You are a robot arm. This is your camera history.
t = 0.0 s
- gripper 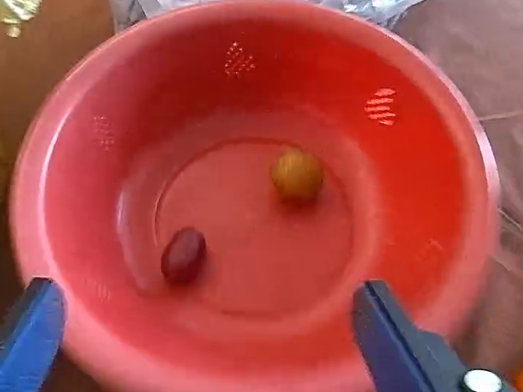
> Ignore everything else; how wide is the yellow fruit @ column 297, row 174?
Just about 2.6 centimeters.
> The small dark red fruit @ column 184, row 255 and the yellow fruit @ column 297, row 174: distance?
Just about 6.5 centimeters.
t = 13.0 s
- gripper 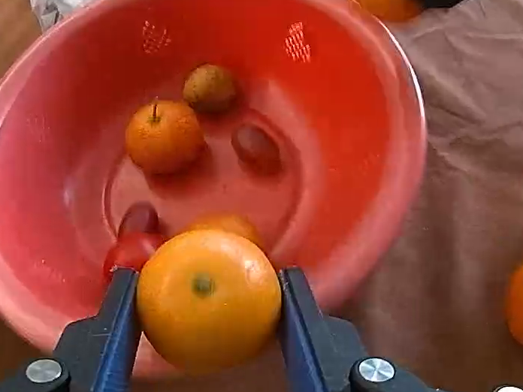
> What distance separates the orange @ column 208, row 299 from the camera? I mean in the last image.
9.7 centimeters from the camera.
